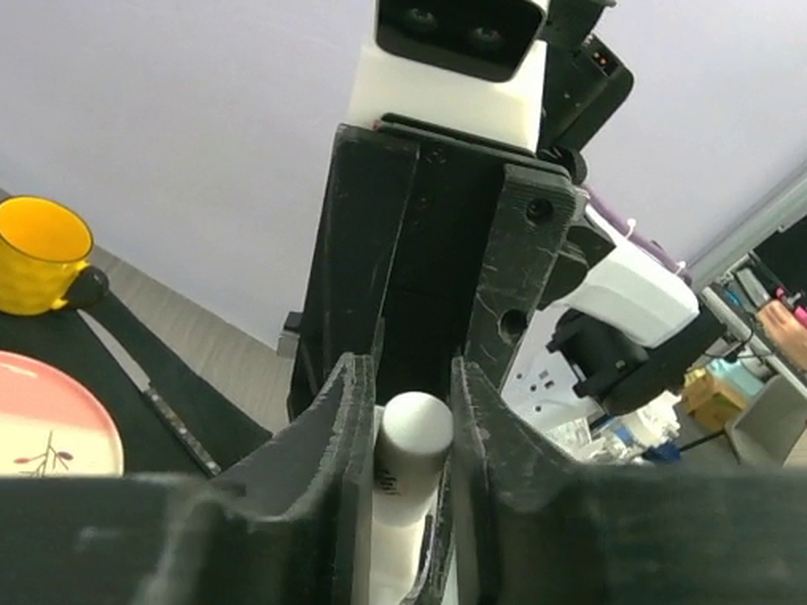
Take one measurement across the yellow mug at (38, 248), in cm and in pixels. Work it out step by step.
Actual size: about 11.3 cm
Opposite edges: (38, 198), (38, 314)
Apparent size = 314 - 198 = 116 px
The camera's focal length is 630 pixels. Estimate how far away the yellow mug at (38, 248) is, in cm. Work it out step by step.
Distance = focal length * actual size / apparent size = 630 * 11.3 / 116 = 61.4 cm
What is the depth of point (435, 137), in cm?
18.2
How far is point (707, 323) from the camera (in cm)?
48.7
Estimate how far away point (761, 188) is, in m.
0.77
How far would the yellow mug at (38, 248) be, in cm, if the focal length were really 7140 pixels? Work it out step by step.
Distance = focal length * actual size / apparent size = 7140 * 11.3 / 116 = 695.5 cm
